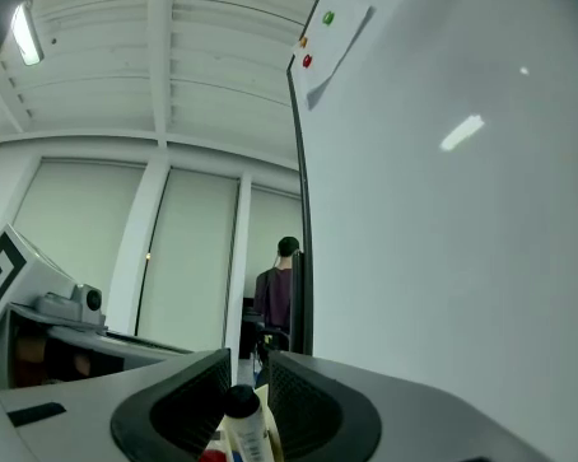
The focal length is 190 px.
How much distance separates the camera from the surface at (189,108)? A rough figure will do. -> It's 1.4 meters away.
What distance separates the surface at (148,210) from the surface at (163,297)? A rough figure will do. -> Straight line: 0.7 meters.
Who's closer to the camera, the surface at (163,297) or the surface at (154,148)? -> The surface at (163,297) is the nearer one.
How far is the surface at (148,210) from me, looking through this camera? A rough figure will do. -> 1.3 meters.
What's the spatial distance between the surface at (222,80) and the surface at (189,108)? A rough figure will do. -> Looks like 0.4 meters.
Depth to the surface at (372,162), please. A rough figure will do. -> Around 0.2 meters.
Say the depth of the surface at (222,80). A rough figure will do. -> 1.3 meters.
